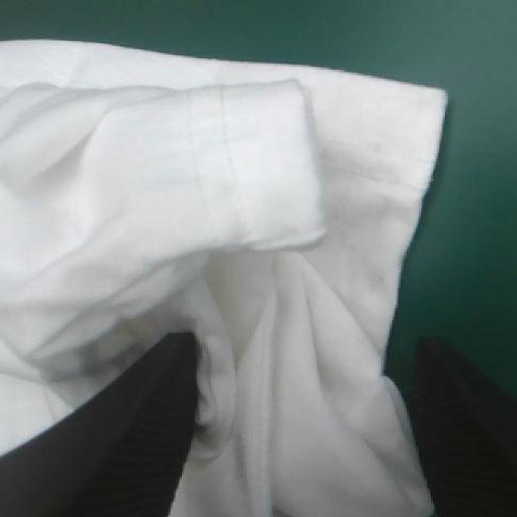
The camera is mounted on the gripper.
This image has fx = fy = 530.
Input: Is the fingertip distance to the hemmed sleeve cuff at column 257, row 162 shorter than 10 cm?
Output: Yes
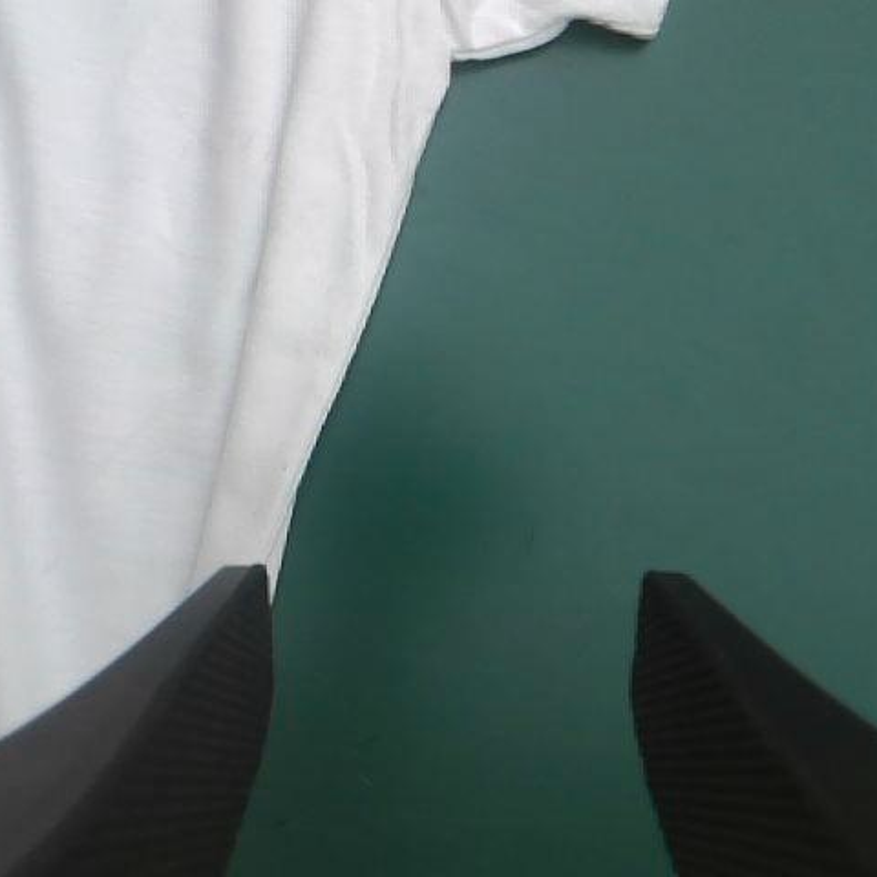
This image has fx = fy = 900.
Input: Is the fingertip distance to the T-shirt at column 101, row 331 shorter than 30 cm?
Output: Yes
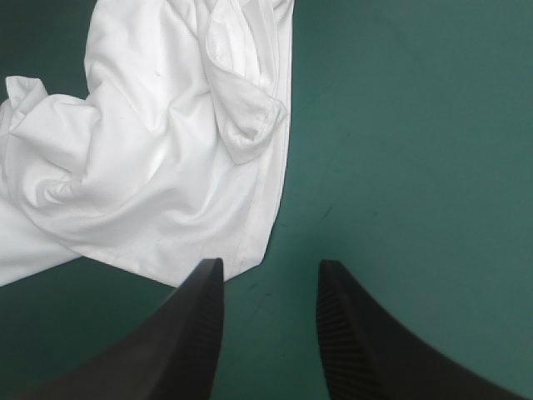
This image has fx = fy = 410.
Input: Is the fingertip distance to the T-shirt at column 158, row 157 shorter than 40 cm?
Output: Yes
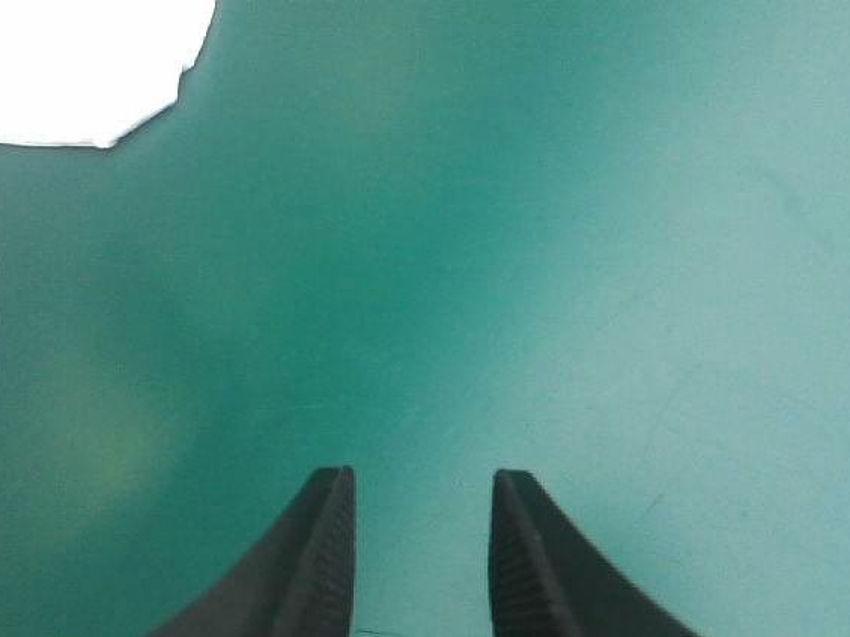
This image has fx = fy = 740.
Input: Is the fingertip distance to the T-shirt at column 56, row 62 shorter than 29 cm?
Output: No
